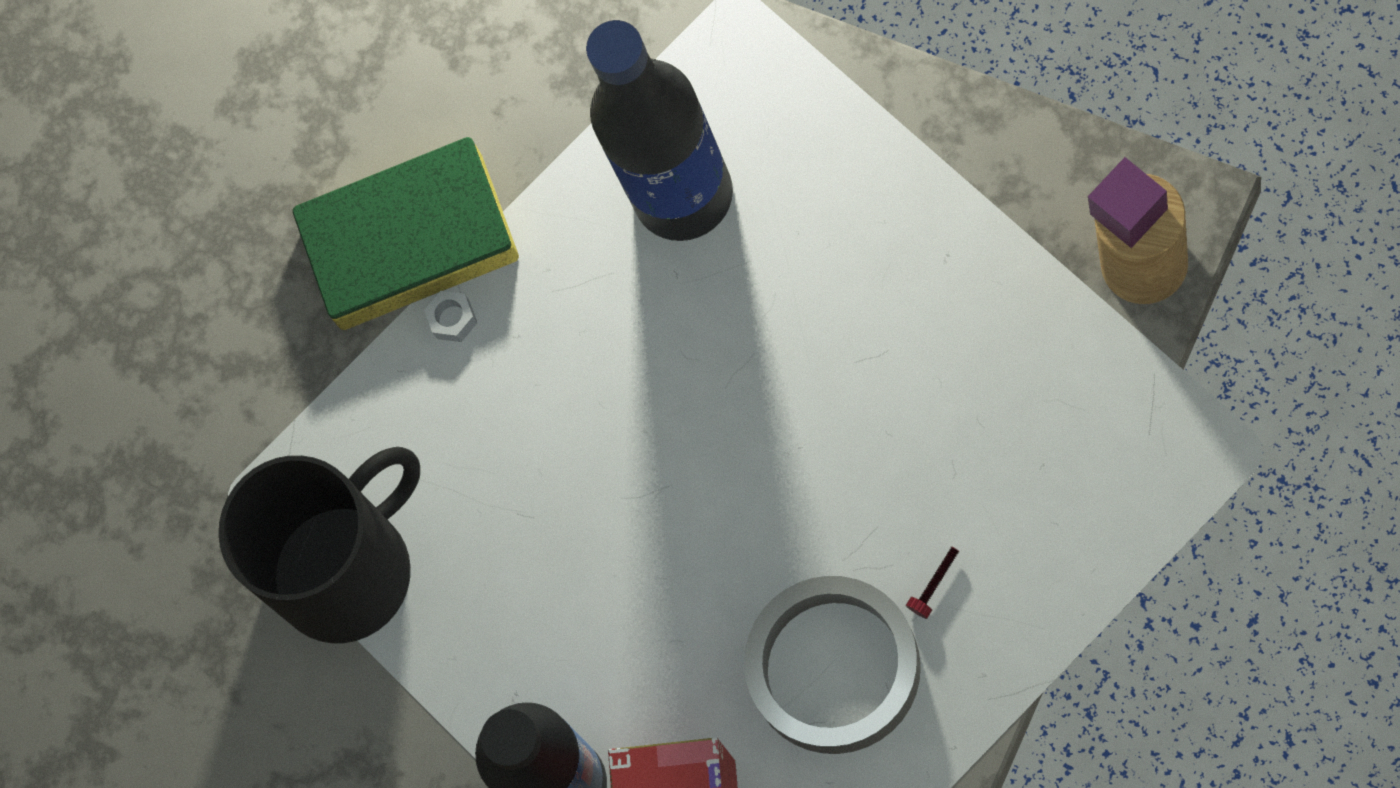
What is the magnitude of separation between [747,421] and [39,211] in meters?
0.458

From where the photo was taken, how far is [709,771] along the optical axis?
1888 mm

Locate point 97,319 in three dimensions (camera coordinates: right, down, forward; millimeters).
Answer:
(-360, -45, 2096)

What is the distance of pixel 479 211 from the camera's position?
2046 millimetres

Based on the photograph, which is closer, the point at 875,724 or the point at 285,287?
the point at 875,724

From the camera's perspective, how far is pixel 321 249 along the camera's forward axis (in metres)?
2.055

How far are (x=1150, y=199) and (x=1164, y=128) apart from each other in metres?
1.096

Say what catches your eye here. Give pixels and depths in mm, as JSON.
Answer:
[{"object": "mug", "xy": [314, 536], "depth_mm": 2032}]

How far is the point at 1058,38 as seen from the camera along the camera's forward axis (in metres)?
3.014

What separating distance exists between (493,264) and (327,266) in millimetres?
97

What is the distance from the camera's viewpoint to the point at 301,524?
2.035 meters

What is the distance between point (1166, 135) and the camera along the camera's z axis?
297.5 cm

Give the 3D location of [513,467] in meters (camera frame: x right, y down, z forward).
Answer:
(-0.108, 0.043, 2.030)

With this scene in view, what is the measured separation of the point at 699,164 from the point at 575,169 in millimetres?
133

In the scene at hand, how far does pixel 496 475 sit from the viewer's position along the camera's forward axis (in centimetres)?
203.0

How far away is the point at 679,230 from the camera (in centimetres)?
203.5

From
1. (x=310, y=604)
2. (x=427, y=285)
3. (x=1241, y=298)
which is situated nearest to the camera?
(x=310, y=604)
